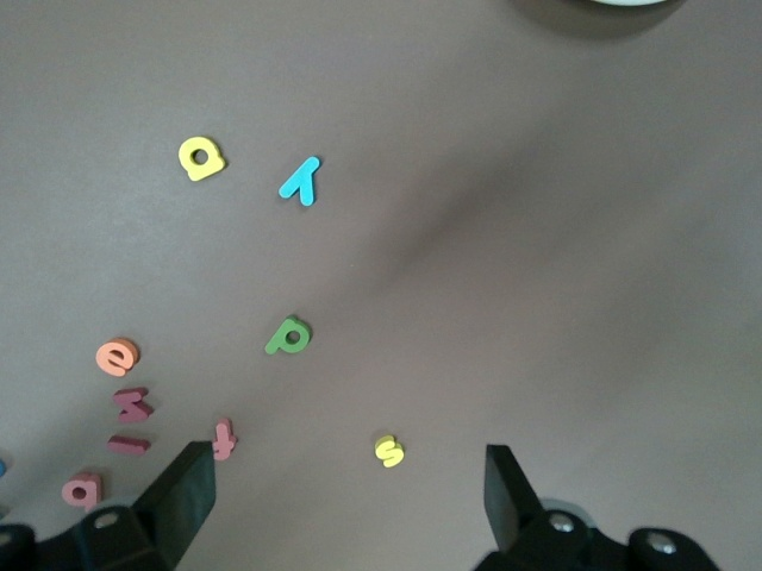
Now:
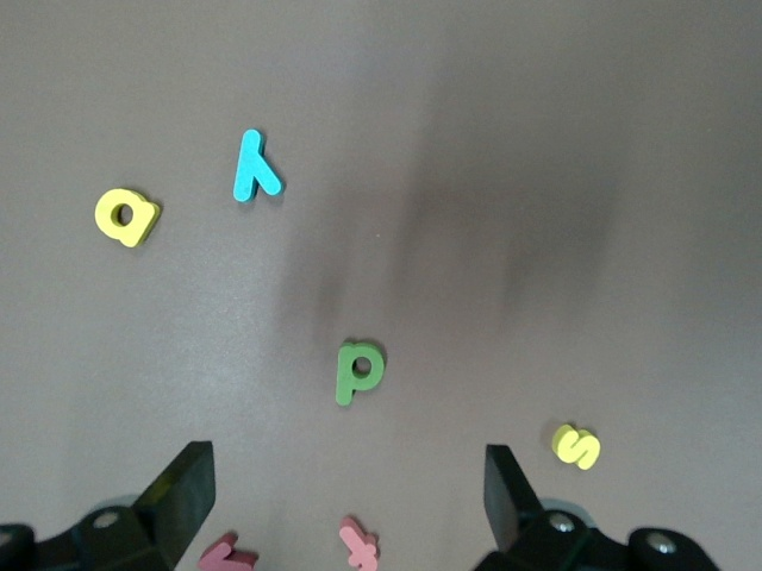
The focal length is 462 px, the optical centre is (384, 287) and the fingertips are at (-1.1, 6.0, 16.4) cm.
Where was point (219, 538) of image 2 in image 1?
[136, 388]
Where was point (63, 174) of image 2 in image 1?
[173, 105]
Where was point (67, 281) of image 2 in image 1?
[134, 175]
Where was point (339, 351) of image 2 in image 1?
[285, 320]
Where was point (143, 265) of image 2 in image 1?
[192, 195]
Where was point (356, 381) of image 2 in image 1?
[284, 344]
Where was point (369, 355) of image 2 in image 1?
[302, 332]
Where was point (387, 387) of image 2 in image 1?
[300, 357]
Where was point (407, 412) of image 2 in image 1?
[303, 378]
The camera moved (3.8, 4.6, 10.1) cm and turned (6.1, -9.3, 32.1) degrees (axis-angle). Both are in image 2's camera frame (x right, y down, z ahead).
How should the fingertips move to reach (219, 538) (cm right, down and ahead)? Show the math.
Same point in image 1: (136, 388)
Lens distortion: small
With the camera's turn undone = (136, 388) rotated by (-6.1, 9.3, -32.1) degrees = (315, 527)
Disparity in x = 315 - 219 = 96 px
Pixels from centre = 315 - 384 = -69 px
Depth = (focal length × move right - pixels from centre × move ahead) / disparity = (462 × 3.8 - (-69) × 10.1) / 96 = (1755.6 - (-696.9)) / 96 = 2452.5 / 96 = 25.5 cm
Right of the camera ≈ -9.2 cm
Down from the camera ≈ 14.0 cm
From the fingertips = (right, down, depth) - fingertips = (-9.2, 14.0, 25.5) - (-1.1, 6.0, 16.4) = (-8.1, 8.0, 9.1) cm
Between the fingers? no
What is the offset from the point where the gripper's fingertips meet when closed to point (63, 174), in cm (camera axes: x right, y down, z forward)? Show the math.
Same point in image 1: (173, 105)
Lens distortion: small
With the camera's turn undone = (173, 105) rotated by (-6.1, 9.3, -32.1) degrees = (214, 274)
Disparity in x = 214 - 63 = 151 px
Pixels from centre = 214 - 384 = -170 px
Depth = (focal length × move right - pixels from centre × move ahead) / disparity = (462 × 3.8 - (-170) × 10.1) / 151 = (1755.6 - (-1717)) / 151 = 3472.6 / 151 = 23.0 cm
Right of the camera = (x - centre x) × depth / focal length = (63 - 384) × 23.0 / 462 = -16.0 cm
Down from the camera = (y - centre y) × depth / focal length = (174 - 287) × 23.0 / 462 = -5.6 cm
From the fingertips = (right, down, depth) - fingertips = (-16.0, -5.6, 23.0) - (-1.1, 6.0, 16.4) = (-14.9, -11.6, 6.6) cm
Between the fingers? no
